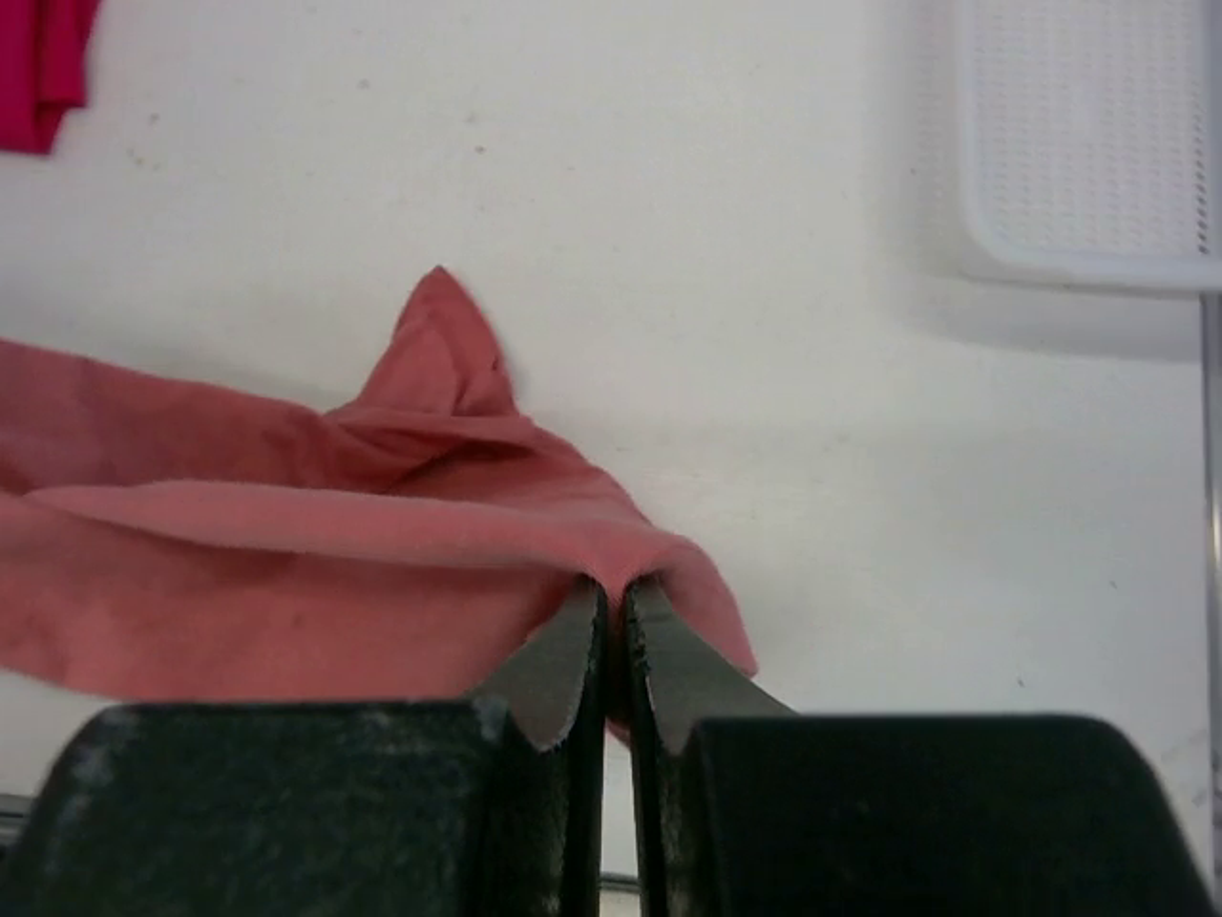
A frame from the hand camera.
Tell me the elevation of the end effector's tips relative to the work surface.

The tool tip's height over the work surface is 35.8 cm.

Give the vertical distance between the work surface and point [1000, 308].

Point [1000, 308] is 0.0 cm above the work surface.

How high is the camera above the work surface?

The lens's height over the work surface is 50.8 cm.

